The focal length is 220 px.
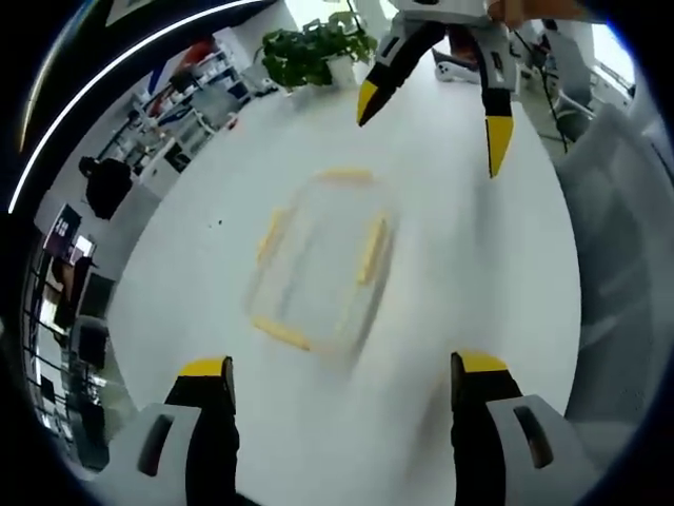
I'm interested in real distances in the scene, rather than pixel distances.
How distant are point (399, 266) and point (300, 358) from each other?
147 mm

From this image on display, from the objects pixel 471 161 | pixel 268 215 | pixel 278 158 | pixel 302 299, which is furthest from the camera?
pixel 278 158

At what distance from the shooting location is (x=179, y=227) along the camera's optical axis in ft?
1.56

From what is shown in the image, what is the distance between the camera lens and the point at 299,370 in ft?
0.70

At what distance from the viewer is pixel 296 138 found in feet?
1.54

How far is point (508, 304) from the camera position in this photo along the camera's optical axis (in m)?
0.18

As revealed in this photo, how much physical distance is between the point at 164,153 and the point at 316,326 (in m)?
2.85

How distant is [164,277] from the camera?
1.284 ft

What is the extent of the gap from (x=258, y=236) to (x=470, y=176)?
1.082 feet

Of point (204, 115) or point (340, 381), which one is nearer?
point (340, 381)

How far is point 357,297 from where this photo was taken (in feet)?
0.78

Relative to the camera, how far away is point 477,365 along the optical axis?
0.08 meters

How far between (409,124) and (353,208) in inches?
8.88

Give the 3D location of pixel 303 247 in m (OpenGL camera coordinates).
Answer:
(-0.052, 0.009, -0.294)

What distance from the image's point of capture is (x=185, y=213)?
0.50 metres

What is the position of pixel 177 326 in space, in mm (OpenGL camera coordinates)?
(-296, -130, -305)

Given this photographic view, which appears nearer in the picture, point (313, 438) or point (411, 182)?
point (313, 438)

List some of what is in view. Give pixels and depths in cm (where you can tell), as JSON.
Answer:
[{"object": "food container", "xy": [316, 269], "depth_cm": 27.0}, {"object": "potted plant", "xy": [311, 47]}]
